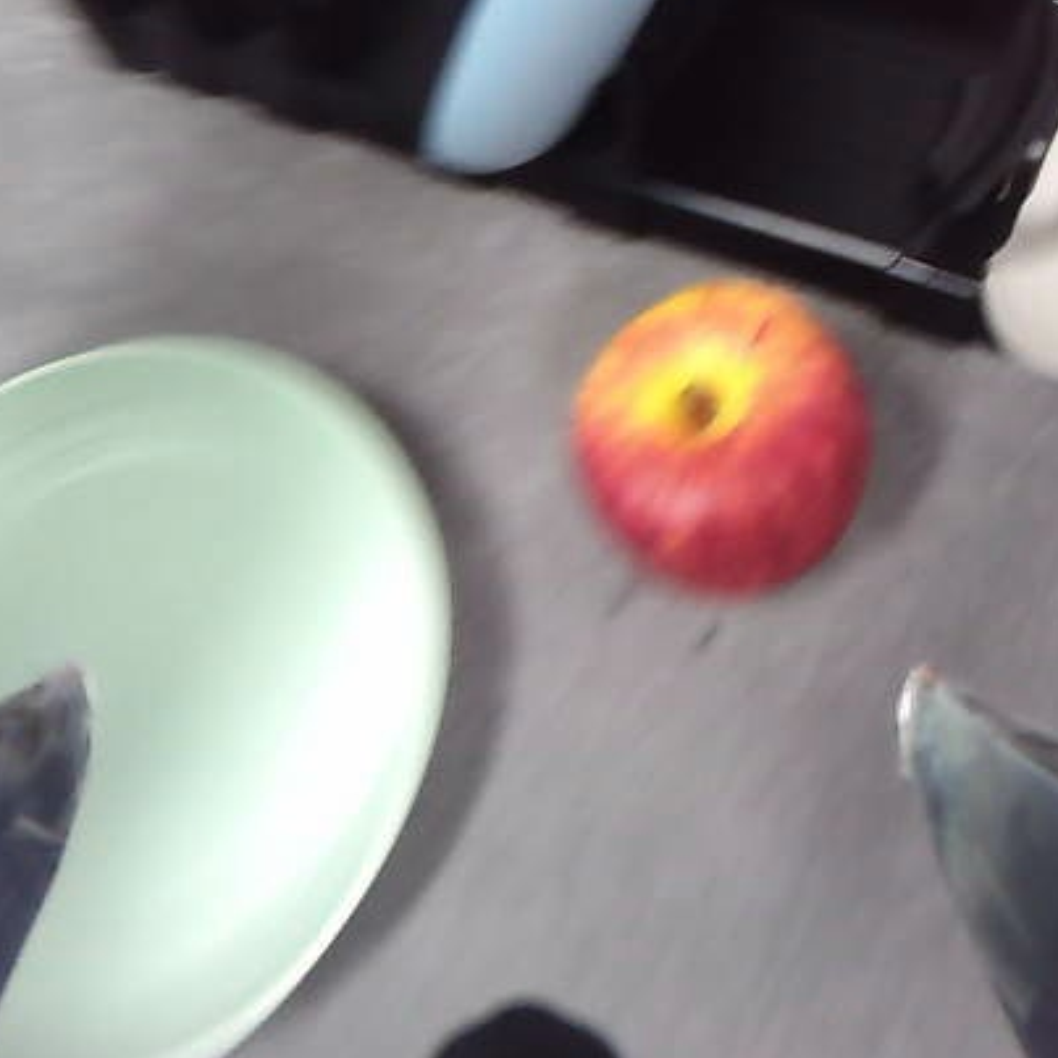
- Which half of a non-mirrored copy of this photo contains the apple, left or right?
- right
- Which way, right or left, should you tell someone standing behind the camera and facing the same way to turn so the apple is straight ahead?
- right
